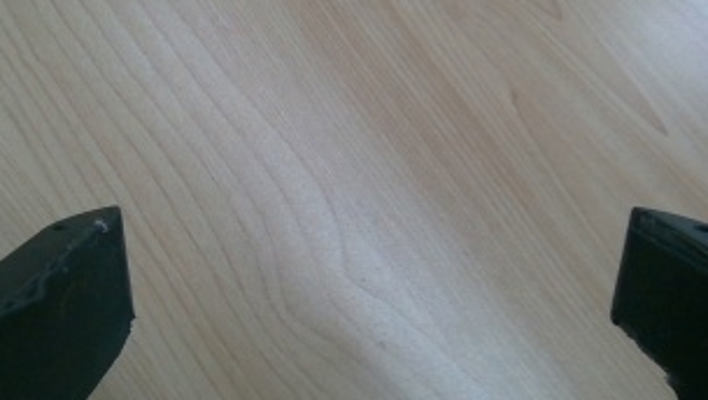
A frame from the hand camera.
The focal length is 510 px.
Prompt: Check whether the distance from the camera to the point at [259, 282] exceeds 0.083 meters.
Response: yes

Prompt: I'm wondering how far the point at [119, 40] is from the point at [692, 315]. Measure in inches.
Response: 8.0 inches

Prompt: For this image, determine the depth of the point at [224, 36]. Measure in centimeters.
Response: 20.7 centimeters

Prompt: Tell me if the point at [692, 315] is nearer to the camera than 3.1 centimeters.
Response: no

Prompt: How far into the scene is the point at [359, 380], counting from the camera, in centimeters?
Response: 18.1 centimeters

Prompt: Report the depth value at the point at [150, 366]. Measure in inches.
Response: 6.6 inches

